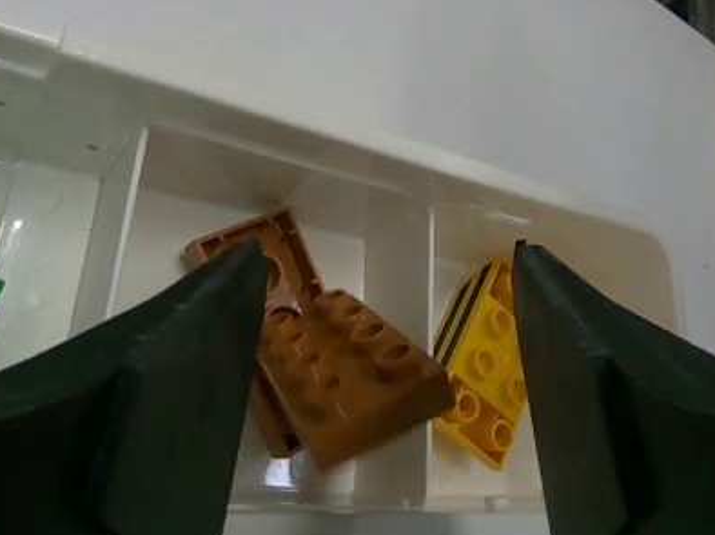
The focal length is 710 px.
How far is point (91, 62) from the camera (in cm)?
15.0
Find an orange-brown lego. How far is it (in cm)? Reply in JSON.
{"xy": [352, 387], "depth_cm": 16.5}
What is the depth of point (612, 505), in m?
0.08
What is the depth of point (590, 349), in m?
0.09
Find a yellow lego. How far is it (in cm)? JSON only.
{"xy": [478, 352], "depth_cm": 22.5}
